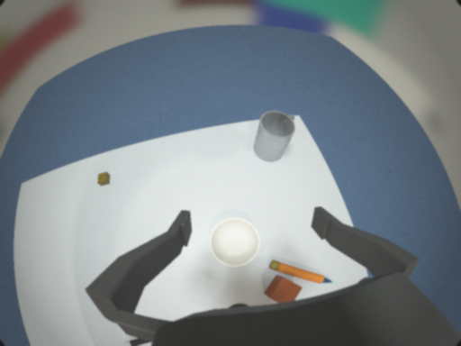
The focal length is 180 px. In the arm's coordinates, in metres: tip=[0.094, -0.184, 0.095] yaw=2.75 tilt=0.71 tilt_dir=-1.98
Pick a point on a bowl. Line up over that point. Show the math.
Bowl: pixel (234, 241)
Spot straight below the gripper: (236, 242)
Gap right in the image ≈ -0.003 m
Gap up in the image ≈ 0.001 m
Image right, in the arm's axes = (cos(yaw), sin(yaw)) = (cos(2.75), sin(2.75)) = (-0.924, 0.382)
Image up, in the arm's axes = (-sin(yaw), cos(yaw)) = (-0.382, -0.924)
Move = gap right × image right + gap up × image up = -0.003 × (-0.924, 0.382) + 0.001 × (-0.382, -0.924) = (0.002, -0.002) m
Target = tip + move = (0.094, -0.184) + (0.002, -0.002) = (0.096, -0.186) m
Length of the move = √(0.002² + (-0.002)²) = 0.003 m
Lined up to begin with (within 0.02 m)? 0.003 < 0.02, so yes
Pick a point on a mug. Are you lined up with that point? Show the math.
Mug: pixel (269, 142)
Spot straight below the gripper: (236, 242)
Gap right in the image ≈ 0.058 m
Gap up in the image ≈ 0.158 m
Image right, in the arm's axes = (cos(yaw), sin(yaw)) = (cos(2.75), sin(2.75)) = (-0.924, 0.382)
Image up, in the arm's axes = (-sin(yaw), cos(yaw)) = (-0.382, -0.924)
Move = gap right × image right + gap up × image up = 0.058 × (-0.924, 0.382) + 0.158 × (-0.382, -0.924) = (-0.114, -0.124) m
Target = tip + move = (0.094, -0.184) + (-0.114, -0.124) = (-0.020, -0.308) m
Length of the move = √((-0.114)² + (-0.124)²) = 0.168 m
Lined up (within 0.02 m)? 0.168 ≥ 0.02, so no
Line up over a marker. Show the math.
Marker: pixel (298, 272)
Spot straight below the gripper: (236, 242)
Gap right in the image ≈ 0.099 m
Gap up in the image ≈ -0.059 m
Image right, in the arm's axes = (cos(yaw), sin(yaw)) = (cos(2.75), sin(2.75)) = (-0.924, 0.382)
Image up, in the arm's axes = (-sin(yaw), cos(yaw)) = (-0.382, -0.924)
Move = gap right × image right + gap up × image up = 0.099 × (-0.924, 0.382) + (-0.059) × (-0.382, -0.924) = (-0.069, 0.092) m
Target = tip + move = (0.094, -0.184) + (-0.069, 0.092) = (0.025, -0.092) m
Length of the move = √((-0.069)² + 0.092²) = 0.115 m
Lined up to begin with (within 0.02 m)? 0.115 ≥ 0.02, so no
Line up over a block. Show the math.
Block: pixel (282, 289)
Spot straight below the gripper: (236, 242)
Gap right in the image ≈ 0.063 m
Gap up in the image ≈ -0.080 m
Image right, in the arm's axes = (cos(yaw), sin(yaw)) = (cos(2.75), sin(2.75)) = (-0.924, 0.382)
Image up, in the arm's axes = (-sin(yaw), cos(yaw)) = (-0.382, -0.924)
Move = gap right × image right + gap up × image up = 0.063 × (-0.924, 0.382) + (-0.080) × (-0.382, -0.924) = (-0.028, 0.098) m
Target = tip + move = (0.094, -0.184) + (-0.028, 0.098) = (0.066, -0.086) m
Length of the move = √((-0.028)² + 0.098²) = 0.102 m
Lined up to begin with (within 0.02 m)? 0.102 ≥ 0.02, so no
